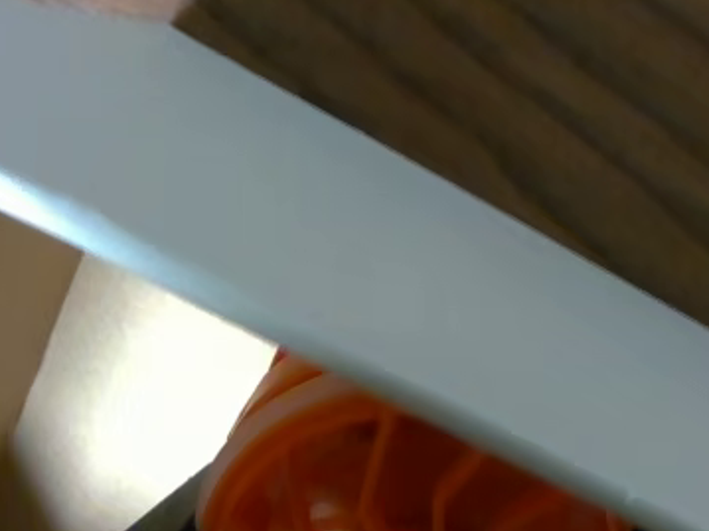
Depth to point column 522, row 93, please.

5.3 inches

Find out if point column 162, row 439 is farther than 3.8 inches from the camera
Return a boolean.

True

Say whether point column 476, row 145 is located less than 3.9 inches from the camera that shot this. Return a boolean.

False

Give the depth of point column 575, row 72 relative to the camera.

5.2 inches

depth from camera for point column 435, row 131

5.5 inches

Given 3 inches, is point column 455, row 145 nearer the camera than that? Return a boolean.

False

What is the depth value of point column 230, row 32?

5.5 inches

